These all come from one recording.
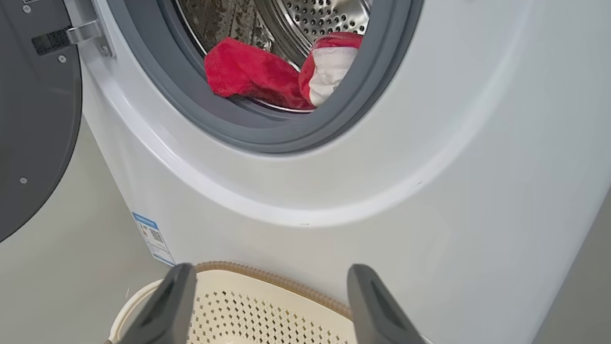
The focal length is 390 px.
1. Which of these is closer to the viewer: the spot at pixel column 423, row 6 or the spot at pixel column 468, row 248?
spot at pixel column 423, row 6
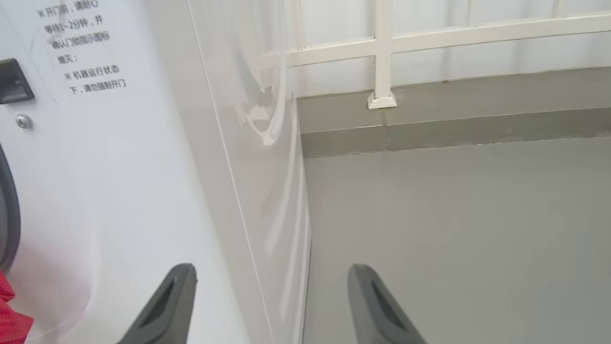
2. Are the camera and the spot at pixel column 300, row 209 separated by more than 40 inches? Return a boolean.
False
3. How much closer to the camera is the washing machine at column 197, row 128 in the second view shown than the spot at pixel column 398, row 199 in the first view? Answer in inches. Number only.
5.2
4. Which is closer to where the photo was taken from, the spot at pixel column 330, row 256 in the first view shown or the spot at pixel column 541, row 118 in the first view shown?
spot at pixel column 541, row 118 in the first view shown
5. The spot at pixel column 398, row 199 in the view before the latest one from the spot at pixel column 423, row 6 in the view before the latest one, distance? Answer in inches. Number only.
5.7
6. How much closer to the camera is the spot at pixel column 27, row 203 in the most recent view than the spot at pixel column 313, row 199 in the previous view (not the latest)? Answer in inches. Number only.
6.8
